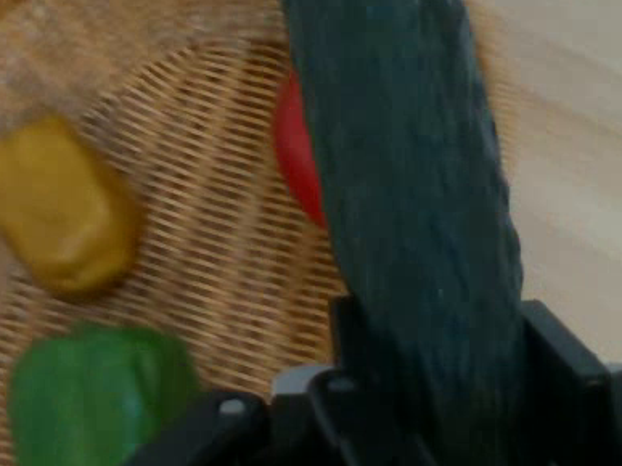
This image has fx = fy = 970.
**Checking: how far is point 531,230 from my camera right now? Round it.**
0.42m from the camera.

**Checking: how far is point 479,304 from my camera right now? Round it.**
0.16m from the camera.

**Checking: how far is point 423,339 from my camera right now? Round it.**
0.16m from the camera.

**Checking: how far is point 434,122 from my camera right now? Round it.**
0.16m from the camera.

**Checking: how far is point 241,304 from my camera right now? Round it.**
0.43m from the camera.

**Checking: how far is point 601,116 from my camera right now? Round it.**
0.43m from the camera.

